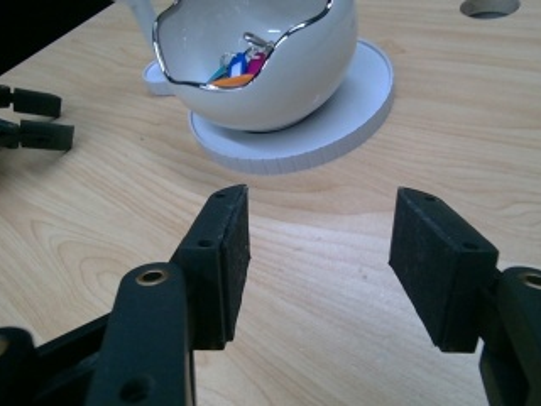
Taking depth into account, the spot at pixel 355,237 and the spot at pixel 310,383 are 3 inches apart.
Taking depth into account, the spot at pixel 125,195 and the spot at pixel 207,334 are 9 inches apart.
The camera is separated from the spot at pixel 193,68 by 11 inches.
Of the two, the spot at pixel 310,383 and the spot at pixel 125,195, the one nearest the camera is the spot at pixel 310,383.
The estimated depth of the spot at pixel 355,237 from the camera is 8 inches.
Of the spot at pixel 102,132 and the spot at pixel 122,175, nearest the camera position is the spot at pixel 122,175.
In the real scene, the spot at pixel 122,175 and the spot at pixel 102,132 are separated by 3 inches, point to point.
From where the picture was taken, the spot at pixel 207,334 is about 3 inches away.
